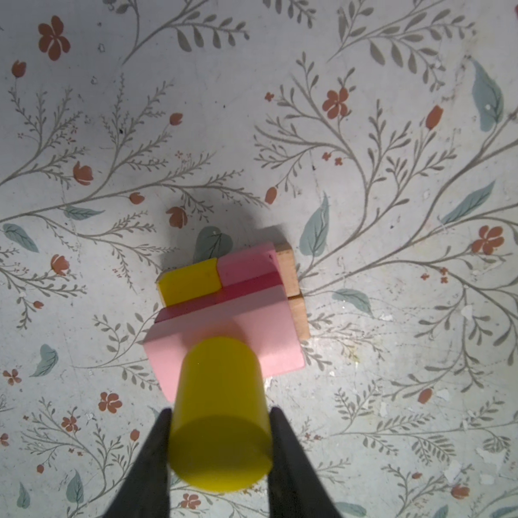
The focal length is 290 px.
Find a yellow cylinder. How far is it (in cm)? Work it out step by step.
Position in the image: (220, 454)
Edge pixels: (172, 414), (268, 414)
Apparent span = 268 − 172 = 96 px
True span ≈ 2.7 cm
Distance = focal length × true span / apparent span = 290 × 2.7 / 96 = 8.2 cm
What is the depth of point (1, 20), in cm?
14.3
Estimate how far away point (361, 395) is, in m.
0.185
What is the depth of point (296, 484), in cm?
6.5
